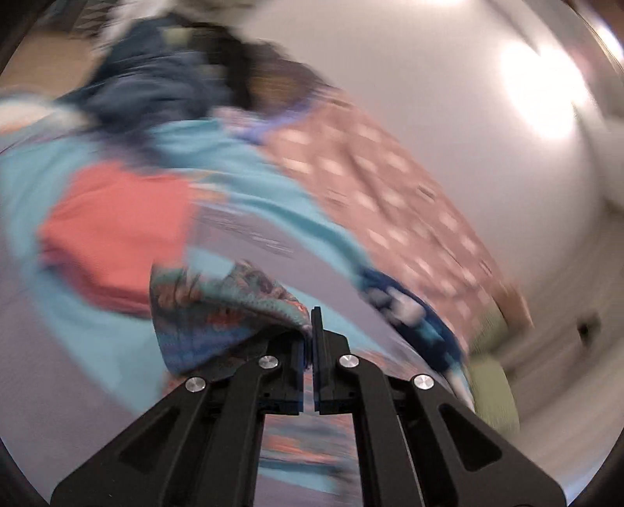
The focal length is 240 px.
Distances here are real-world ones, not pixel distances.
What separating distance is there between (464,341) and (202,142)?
1.390 m

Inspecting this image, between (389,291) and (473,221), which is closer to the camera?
(389,291)

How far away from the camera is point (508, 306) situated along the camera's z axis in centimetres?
113.0

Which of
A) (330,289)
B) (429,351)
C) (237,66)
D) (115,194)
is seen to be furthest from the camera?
(237,66)

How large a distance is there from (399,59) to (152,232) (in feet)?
4.619

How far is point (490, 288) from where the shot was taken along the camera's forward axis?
1.115m

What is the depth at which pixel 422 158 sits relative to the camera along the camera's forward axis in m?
1.080

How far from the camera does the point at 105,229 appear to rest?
0.715 feet

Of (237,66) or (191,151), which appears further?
(237,66)

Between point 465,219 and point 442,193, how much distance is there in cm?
20.5

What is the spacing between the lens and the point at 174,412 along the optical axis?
5.1 centimetres

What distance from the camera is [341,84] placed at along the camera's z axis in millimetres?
1020

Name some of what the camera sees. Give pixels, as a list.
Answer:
- floral garment (218, 312)

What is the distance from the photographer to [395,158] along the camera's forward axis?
1025 millimetres

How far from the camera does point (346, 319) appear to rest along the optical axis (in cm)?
35.8

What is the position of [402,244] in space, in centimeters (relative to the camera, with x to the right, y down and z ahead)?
(38.5, -4.2, 94.5)

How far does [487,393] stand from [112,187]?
166.2cm

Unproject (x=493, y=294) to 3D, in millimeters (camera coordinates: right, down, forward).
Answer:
(1113, 237, 1125)
